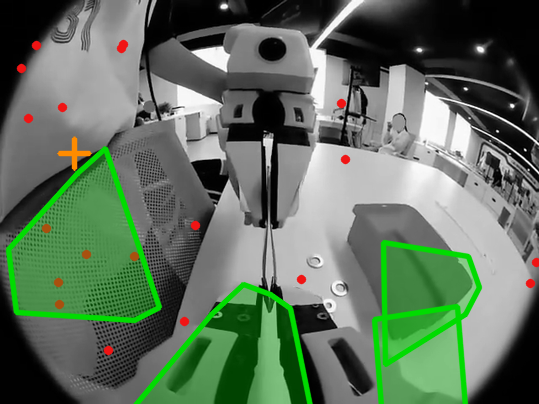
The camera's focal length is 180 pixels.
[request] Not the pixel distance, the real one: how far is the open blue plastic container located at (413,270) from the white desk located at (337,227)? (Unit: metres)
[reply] 0.135 m
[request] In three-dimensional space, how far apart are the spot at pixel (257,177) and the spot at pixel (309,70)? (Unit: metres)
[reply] 0.117 m
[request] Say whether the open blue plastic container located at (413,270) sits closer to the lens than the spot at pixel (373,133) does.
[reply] Yes
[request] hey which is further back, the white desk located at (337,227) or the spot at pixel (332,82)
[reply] The spot at pixel (332,82)
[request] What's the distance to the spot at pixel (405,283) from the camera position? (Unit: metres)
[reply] 0.108 m
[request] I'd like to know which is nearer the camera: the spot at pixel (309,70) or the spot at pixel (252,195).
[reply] The spot at pixel (252,195)
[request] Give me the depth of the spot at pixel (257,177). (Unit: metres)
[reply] 0.088 m
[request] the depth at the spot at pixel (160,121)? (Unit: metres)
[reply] 0.192 m
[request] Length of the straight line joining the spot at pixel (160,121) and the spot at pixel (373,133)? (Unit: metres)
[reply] 4.525 m
